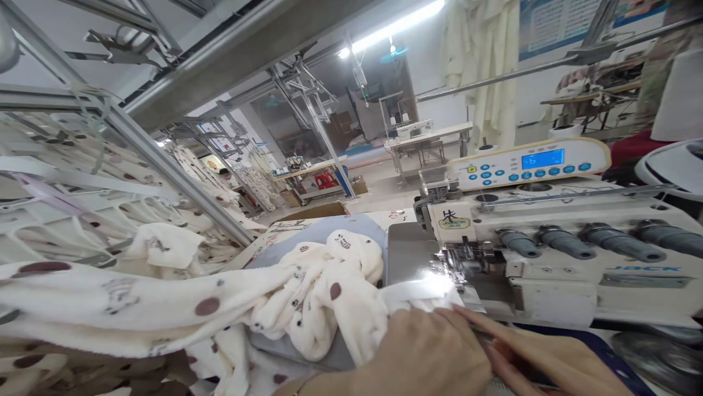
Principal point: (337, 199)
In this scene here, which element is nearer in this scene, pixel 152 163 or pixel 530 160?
pixel 530 160

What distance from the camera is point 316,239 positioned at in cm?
61.7

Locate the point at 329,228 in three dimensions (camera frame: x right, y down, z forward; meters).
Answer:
(-0.030, 0.155, 0.687)

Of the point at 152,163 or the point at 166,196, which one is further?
the point at 152,163

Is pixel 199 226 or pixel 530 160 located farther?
pixel 199 226

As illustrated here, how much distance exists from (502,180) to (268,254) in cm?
69.5

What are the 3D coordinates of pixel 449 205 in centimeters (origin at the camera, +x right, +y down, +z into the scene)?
(13.9, 1.1, 21.3)

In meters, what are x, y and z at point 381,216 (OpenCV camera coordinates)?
(0.169, 0.091, 0.655)

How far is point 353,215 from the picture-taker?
72.3cm

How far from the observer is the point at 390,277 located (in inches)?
11.30

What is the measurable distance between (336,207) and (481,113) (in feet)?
3.358

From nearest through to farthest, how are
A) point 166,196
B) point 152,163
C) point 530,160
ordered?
point 530,160 → point 166,196 → point 152,163

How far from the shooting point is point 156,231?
33.8 cm

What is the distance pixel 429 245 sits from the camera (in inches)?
9.19

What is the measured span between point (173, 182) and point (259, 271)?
0.558m

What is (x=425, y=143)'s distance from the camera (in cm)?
226.5

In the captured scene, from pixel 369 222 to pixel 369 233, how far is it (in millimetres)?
91

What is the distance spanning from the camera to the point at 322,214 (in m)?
1.203

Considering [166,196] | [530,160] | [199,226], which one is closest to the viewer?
[530,160]

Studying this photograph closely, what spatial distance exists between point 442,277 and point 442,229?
0.110 metres

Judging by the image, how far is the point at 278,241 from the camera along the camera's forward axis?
0.704 metres

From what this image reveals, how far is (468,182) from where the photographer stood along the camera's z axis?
0.256 metres

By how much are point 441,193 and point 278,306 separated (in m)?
0.355
